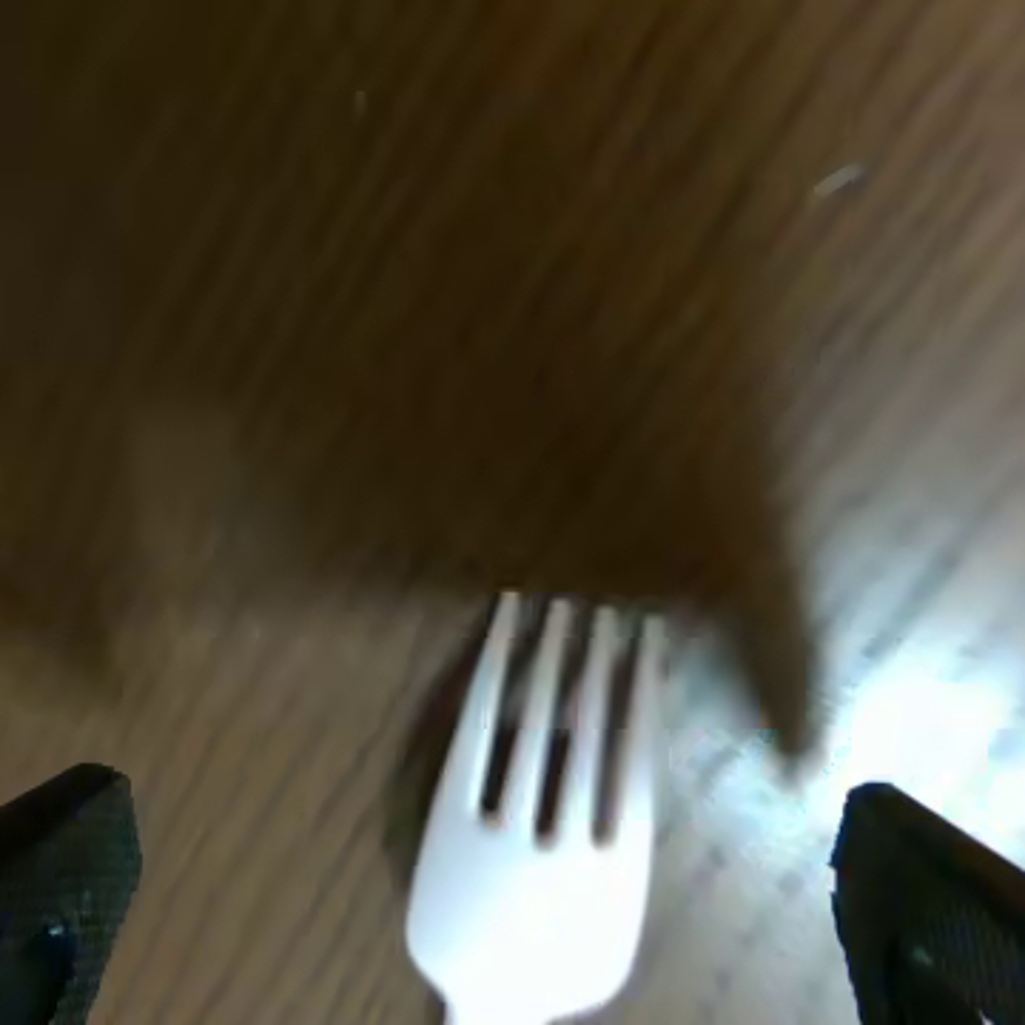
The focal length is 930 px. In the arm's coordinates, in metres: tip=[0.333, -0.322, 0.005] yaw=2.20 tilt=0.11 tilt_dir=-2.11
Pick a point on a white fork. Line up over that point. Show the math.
White fork: at (528, 901)
Going straight down, the gripper lands at: (480, 801)
Error right in the picture ≈ 0.006 m
Error up in the picture ≈ -0.013 m
Picture right, in the arm's axes = (cos(yaw), sin(yaw)) = (cos(2.20), sin(2.20)) = (-0.589, 0.808)
Picture up, in the arm's axes = (-sin(yaw), cos(yaw)) = (-0.808, -0.589)
Move = error right * picture right + error up * picture up = 0.006 * (-0.589, 0.808) + (-0.013) * (-0.808, -0.589) = (0.007, 0.013) m
Target = tip + move = (0.333, -0.322) + (0.007, 0.013) = (0.340, -0.309) m
Distance to move = sqrt(0.007^2 + 0.013^2) = 0.015 m
Lined up before moving (within 0.02 m)? 0.015 < 0.02, so yes
